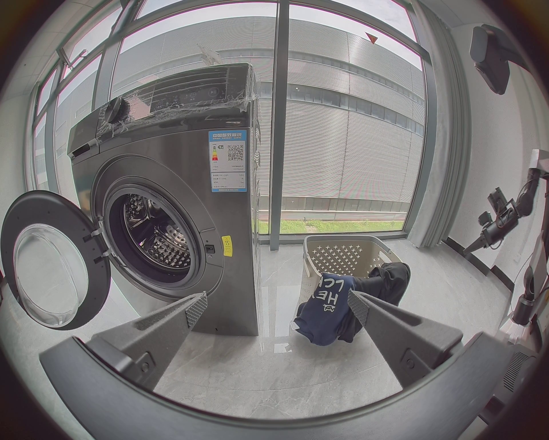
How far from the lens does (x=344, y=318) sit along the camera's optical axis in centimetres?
41.0

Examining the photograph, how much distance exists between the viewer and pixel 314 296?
1.416 ft

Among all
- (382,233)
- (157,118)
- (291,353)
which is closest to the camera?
(157,118)

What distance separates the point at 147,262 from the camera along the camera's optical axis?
41.4 cm

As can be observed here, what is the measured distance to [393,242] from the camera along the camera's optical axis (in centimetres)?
124.4

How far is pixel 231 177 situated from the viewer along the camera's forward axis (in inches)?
10.16

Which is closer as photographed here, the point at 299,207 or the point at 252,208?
the point at 252,208

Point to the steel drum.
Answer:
(154, 231)

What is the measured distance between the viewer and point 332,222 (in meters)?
1.257

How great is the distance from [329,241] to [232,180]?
1.744 ft

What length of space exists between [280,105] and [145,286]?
105.9 cm

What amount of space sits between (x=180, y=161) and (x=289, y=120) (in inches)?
35.90

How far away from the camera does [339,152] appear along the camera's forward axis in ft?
3.305

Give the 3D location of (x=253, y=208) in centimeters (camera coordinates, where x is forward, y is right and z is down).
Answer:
(30.4, -4.3, -2.4)

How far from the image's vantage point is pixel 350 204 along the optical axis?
47.13 inches

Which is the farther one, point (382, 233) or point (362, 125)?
point (382, 233)

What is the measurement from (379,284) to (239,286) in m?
0.456

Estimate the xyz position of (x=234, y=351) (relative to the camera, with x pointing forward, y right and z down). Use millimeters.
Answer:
(463, -157, 523)
